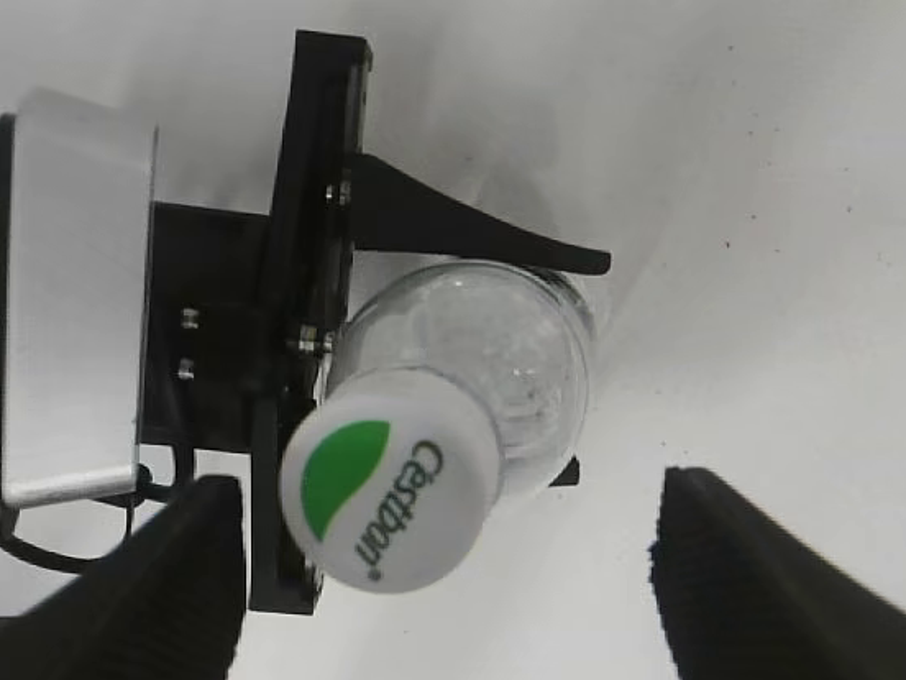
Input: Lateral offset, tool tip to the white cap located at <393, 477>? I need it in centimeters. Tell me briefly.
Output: 0.9 centimeters left.
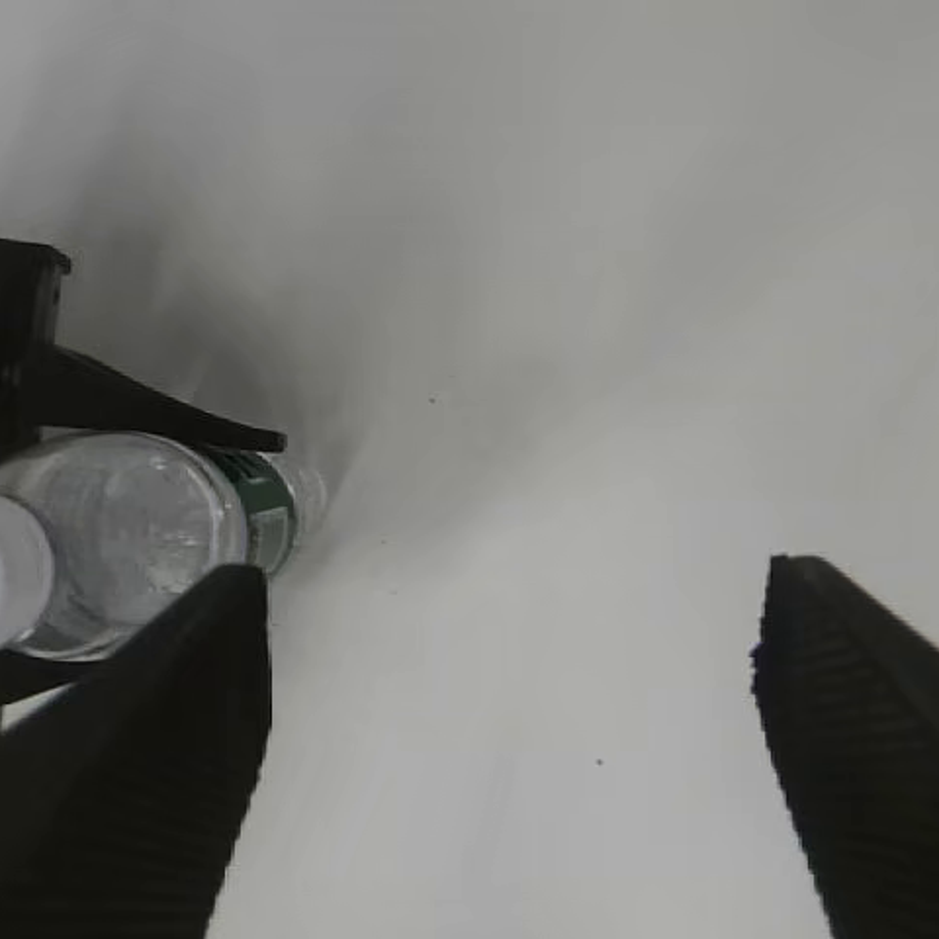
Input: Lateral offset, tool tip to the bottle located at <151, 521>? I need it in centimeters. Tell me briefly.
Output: 9.0 centimeters left.
